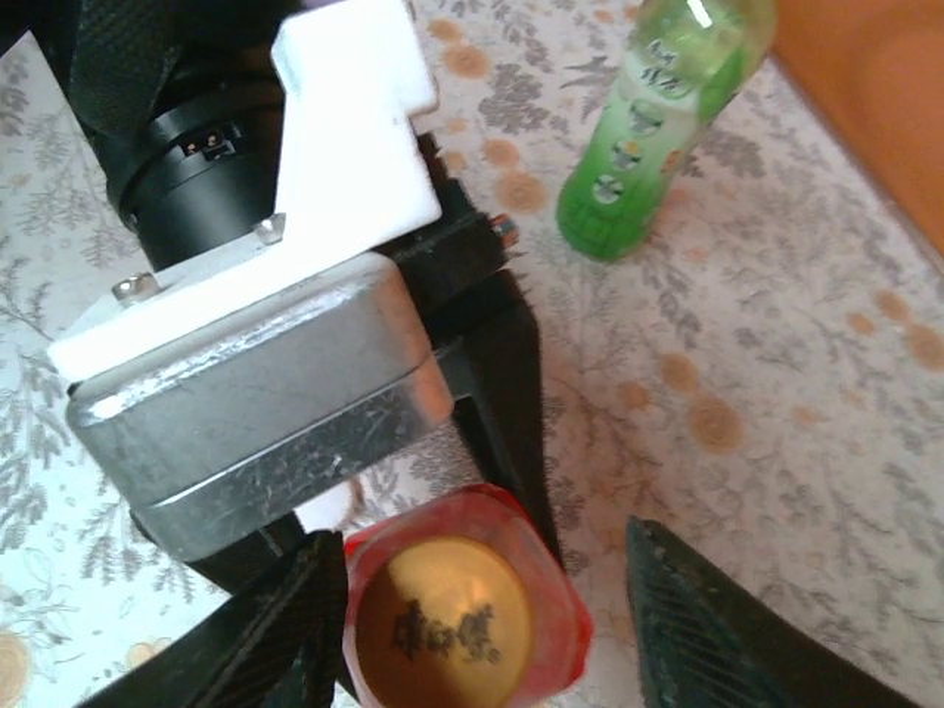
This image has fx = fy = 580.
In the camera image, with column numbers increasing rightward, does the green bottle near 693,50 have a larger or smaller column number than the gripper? Larger
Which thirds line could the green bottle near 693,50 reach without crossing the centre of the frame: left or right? Right
